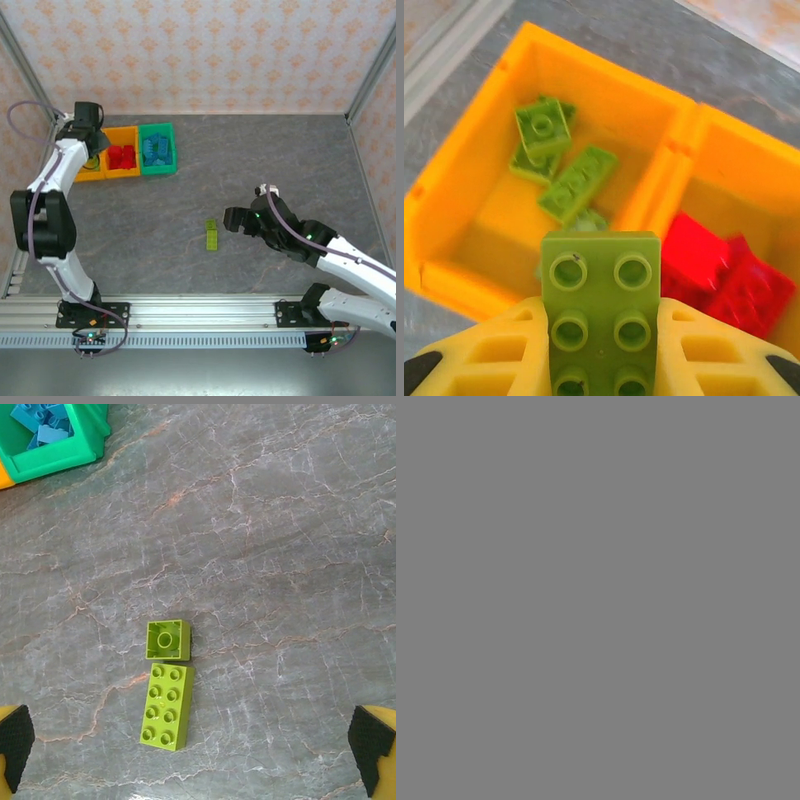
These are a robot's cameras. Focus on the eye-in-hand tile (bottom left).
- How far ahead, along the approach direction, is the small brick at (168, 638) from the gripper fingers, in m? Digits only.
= 0.163
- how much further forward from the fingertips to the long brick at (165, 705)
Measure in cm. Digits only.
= 12.3
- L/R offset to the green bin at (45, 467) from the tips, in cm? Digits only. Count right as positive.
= -16.6
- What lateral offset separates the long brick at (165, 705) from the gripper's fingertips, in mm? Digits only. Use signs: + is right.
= -18
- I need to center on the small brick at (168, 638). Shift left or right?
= left
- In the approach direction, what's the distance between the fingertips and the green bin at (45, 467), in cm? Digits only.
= 33.0
